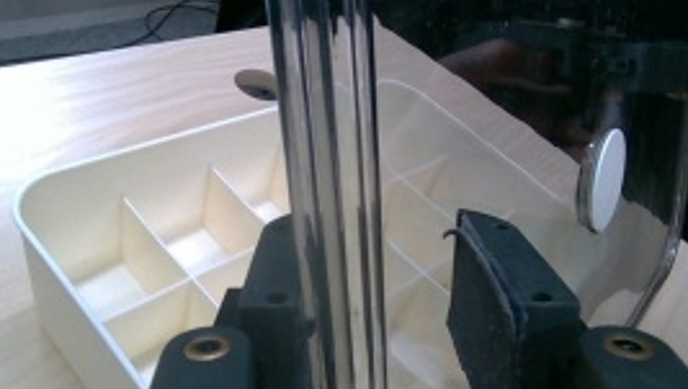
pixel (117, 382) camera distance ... 21.5 cm
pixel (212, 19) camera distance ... 190.7 cm
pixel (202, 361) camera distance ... 6.7 cm
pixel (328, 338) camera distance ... 8.0 cm
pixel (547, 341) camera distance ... 7.5 cm
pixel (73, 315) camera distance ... 22.3 cm
